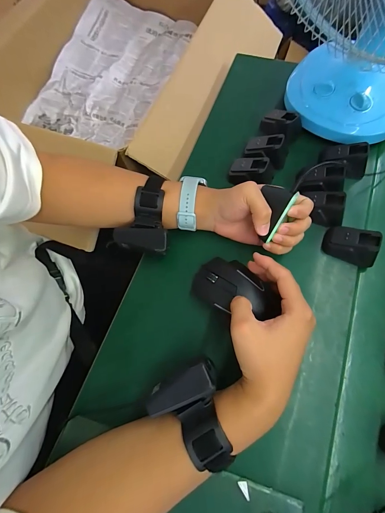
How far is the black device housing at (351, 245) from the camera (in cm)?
34.4
